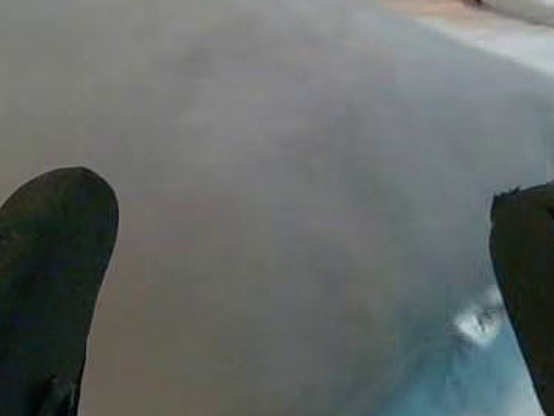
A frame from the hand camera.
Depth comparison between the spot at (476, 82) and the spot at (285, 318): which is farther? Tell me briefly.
Looks like the spot at (476, 82).
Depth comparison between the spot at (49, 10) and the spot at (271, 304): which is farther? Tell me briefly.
Looks like the spot at (49, 10).
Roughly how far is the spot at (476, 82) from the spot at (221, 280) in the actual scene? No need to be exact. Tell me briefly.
Around 11 cm, point to point.
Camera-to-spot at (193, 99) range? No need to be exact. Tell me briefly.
Roughly 21 cm.
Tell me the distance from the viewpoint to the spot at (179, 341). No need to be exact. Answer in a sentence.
The depth is 19 cm.
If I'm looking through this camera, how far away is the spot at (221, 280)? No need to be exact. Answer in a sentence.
The spot at (221, 280) sits about 19 cm away.
